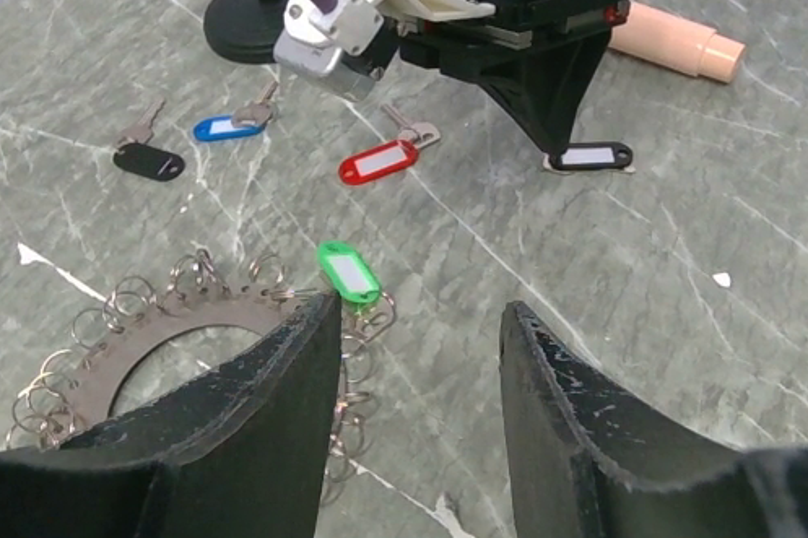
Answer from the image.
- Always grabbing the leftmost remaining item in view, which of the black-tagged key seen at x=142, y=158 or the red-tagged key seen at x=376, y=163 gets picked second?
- The red-tagged key
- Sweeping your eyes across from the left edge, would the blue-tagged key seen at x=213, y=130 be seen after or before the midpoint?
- Before
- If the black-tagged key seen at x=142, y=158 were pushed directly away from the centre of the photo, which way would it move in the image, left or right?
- Left
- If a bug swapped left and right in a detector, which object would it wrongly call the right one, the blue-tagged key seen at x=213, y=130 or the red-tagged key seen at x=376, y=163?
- The blue-tagged key
